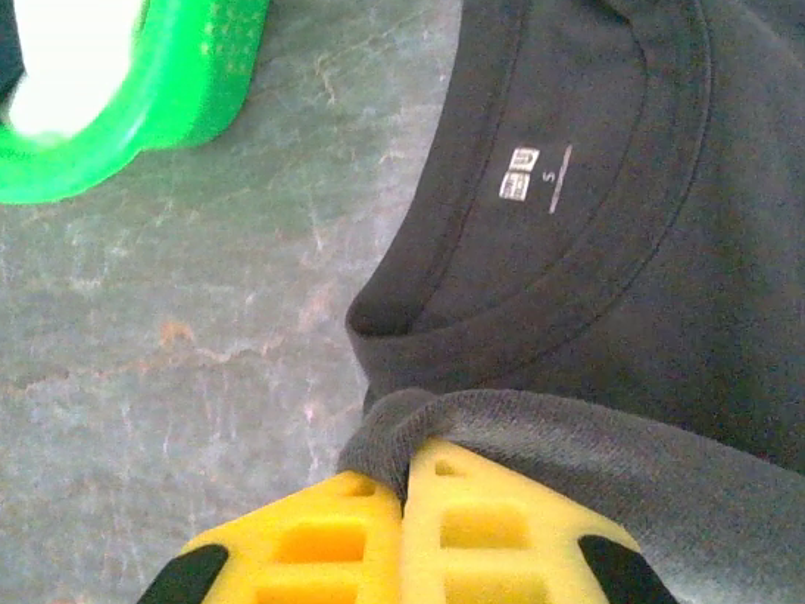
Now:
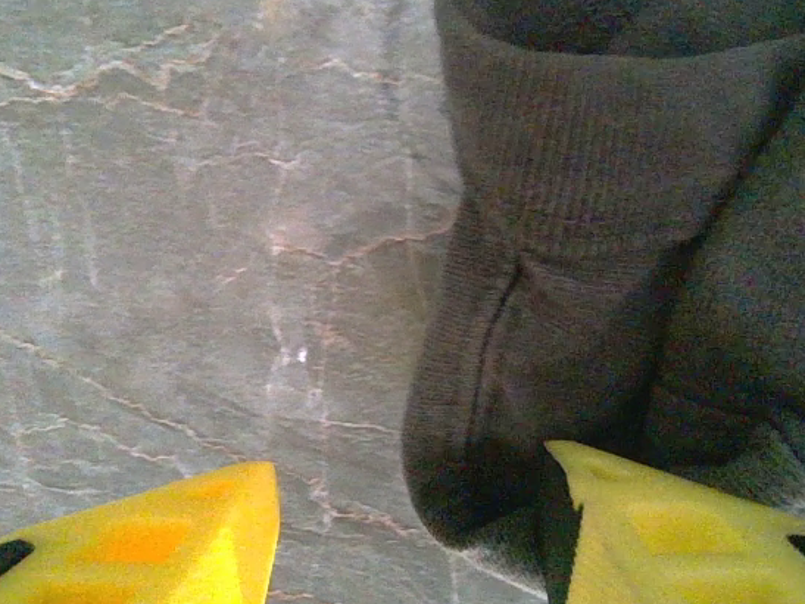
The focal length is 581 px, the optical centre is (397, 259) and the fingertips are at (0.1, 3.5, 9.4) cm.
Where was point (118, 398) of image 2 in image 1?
[242, 494]
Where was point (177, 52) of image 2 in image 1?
[270, 340]
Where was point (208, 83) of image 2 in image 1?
[281, 351]
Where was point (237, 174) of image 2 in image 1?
[293, 386]
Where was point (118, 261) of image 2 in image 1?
[244, 426]
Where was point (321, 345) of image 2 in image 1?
[330, 456]
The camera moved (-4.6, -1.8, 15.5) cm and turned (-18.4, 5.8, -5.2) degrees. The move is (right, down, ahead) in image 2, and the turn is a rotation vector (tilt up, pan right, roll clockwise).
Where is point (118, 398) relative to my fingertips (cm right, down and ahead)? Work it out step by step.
Same point in image 1: (242, 494)
Lens distortion: small
Corrected for the turn = (242, 494) rotated by (18.4, -5.8, 5.2) degrees = (178, 283)
Disparity in y = 283 - 398 = -115 px
Pixels from centre = 283 - 259 = 24 px
Depth = (focal length * move down - pixels from centre * move ahead) / disparity = (581 * (-1.8) - 24 * 15.5) / (-115) = (-1045.8 - 372) / (-115) = -1417.8 / (-115) = 12.3 cm
Right of the camera = (x - centre x) * depth / focal length = (118 - 397) * 12.3 / 581 = -5.9 cm
Down from the camera = (y - centre y) * depth / focal length = (398 - 259) * 12.3 / 581 = 2.9 cm
From the fingertips = (right, down, depth) - fingertips = (-5.9, 2.9, 12.3) - (0.1, 3.5, 9.4) = (-6.0, -0.6, 2.9) cm
If I closed now, would that point be between the fingertips? no
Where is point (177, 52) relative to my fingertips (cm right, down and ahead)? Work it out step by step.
Same point in image 1: (270, 340)
Lens distortion: small
Corrected for the turn = (270, 340) rotated by (18.4, -5.8, 5.2) degrees = (206, 136)
Disparity in y = 136 - 52 = 84 px
Pixels from centre = 136 - 259 = -123 px
Depth = (focal length * move down - pixels from centre * move ahead) / disparity = (581 * (-1.8) - (-123) * 15.5) / 84 = (-1045.8 - (-1906.5)) / 84 = 860.7 / 84 = 10.2 cm
Right of the camera = (x - centre x) * depth / focal length = (177 - 397) * 10.2 / 581 = -3.9 cm
Down from the camera = (y - centre y) * depth / focal length = (52 - 259) * 10.2 / 581 = -3.6 cm
From the fingertips = (right, down, depth) - fingertips = (-3.9, -3.6, 10.2) - (0.1, 3.5, 9.4) = (-4.0, -7.1, 0.8) cm
If I closed now, would that point be between the fingertips? no
